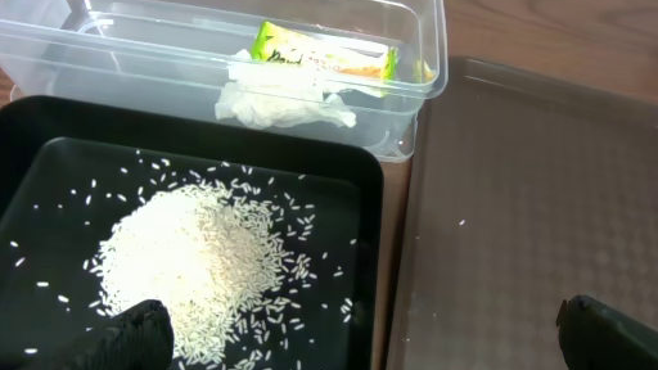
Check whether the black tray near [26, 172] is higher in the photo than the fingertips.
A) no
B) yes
B)
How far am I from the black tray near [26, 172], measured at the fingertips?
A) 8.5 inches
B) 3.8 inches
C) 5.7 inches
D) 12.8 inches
D)
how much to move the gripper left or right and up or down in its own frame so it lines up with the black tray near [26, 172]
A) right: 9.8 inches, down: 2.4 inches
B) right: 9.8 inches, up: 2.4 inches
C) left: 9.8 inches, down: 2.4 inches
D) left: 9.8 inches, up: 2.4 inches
C)
